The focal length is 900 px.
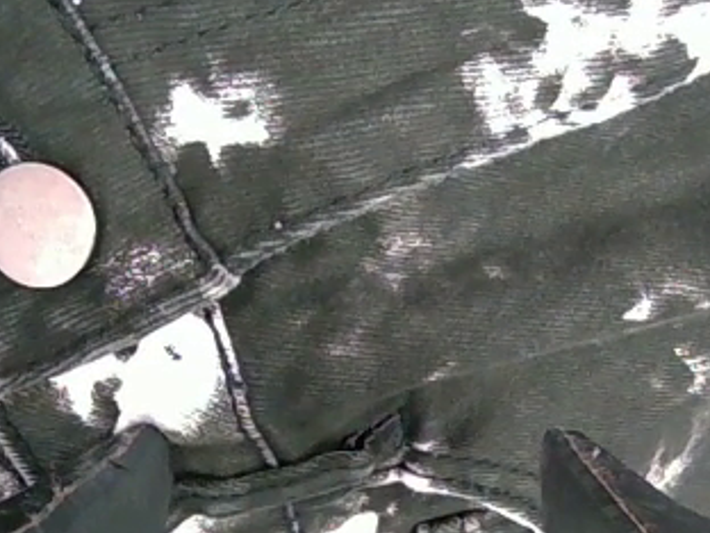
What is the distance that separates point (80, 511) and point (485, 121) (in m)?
0.076

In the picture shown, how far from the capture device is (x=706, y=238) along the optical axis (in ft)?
0.512

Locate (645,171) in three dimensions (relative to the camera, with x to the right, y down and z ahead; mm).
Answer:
(49, -16, 152)

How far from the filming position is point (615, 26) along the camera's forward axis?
131mm

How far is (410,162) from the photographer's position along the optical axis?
0.424 feet

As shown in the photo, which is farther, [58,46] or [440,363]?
[440,363]

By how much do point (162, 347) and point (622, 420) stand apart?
9.4 cm

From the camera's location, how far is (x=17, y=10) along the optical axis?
11.3 cm

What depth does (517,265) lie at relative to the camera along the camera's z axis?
14.6 centimetres

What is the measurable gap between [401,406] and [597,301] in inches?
1.48

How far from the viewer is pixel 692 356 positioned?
6.84 inches

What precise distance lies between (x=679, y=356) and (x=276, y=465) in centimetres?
8.2

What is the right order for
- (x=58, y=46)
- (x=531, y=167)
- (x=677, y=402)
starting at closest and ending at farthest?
(x=58, y=46), (x=531, y=167), (x=677, y=402)

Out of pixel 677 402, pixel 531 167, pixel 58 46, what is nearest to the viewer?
pixel 58 46

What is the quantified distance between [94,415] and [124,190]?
3.4cm

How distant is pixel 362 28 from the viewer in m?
0.123

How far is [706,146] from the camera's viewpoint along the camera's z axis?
0.154 metres

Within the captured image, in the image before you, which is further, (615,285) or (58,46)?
(615,285)

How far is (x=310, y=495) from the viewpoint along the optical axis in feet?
0.507

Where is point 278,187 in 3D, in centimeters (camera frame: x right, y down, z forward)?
(-1.1, -1.1, 12.7)

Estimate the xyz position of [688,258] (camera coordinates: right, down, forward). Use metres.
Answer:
(0.058, -0.001, 0.155)

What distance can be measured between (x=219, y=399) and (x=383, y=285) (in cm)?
3.1

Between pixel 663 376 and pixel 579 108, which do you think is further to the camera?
pixel 663 376
